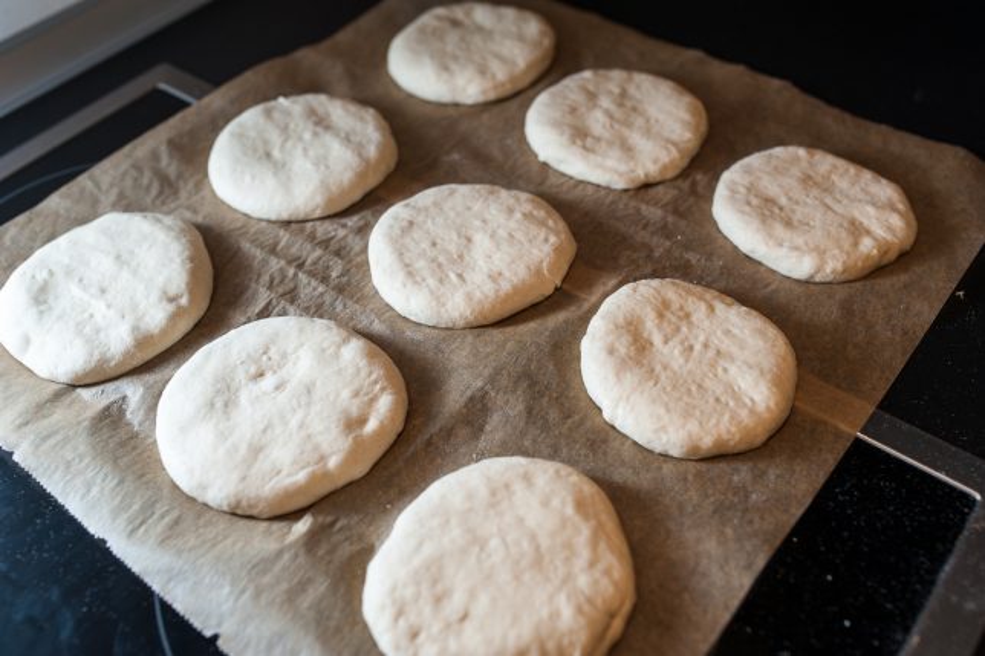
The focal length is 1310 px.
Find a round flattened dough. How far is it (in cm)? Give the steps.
Location: (277, 415)
Edges: (158, 448), (399, 378)
Size in pixels = sqrt((399 - 158)^2 + (448 - 378)^2) = 251 px
Actual size: about 9.3 cm
Distance from the camera = focal length * actual size / size in pixels = 1310 * 9.3 / 251 = 48.5 cm
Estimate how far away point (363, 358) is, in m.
0.50
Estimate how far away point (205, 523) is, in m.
0.47
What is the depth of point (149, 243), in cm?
54.5
